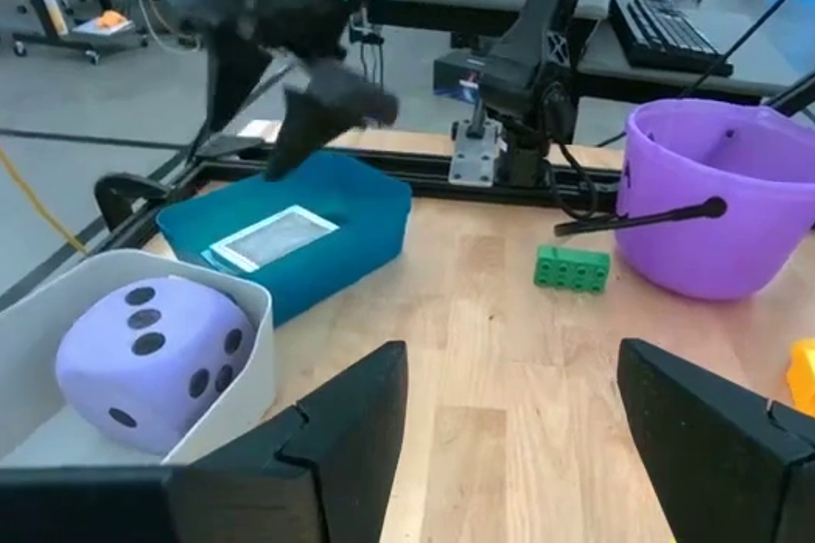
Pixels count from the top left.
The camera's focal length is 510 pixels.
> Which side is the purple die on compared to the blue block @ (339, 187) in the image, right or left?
Left
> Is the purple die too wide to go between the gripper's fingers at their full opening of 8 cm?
Yes
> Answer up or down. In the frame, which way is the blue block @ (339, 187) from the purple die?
Up
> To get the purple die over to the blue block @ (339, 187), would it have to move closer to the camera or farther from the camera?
Farther
